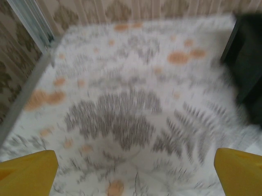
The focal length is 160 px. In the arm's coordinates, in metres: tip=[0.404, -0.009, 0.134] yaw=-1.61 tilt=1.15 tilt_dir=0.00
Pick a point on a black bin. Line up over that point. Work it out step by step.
Black bin: at (247, 61)
Where the gripper would land: (144, 192)
Gap right in the image ≈ 0.153 m
Gap up in the image ≈ 0.147 m
Image right, in the arm's axes = (cos(yaw), sin(yaw)) = (cos(-1.61), sin(-1.61)) = (-0.039, -0.999)
Image up, in the arm's axes = (-sin(yaw), cos(yaw)) = (0.999, -0.039)
Move = gap right × image right + gap up × image up = 0.153 × (-0.039, -0.999) + 0.147 × (0.999, -0.039) = (0.141, -0.159) m
Goal = tip + move = (0.404, -0.009) + (0.141, -0.159) = (0.545, -0.168) m
Length of the move = √(0.141² + (-0.159)²) = 0.213 m
Lined up before moving (within 0.02 m)? 0.213 ≥ 0.02, so no
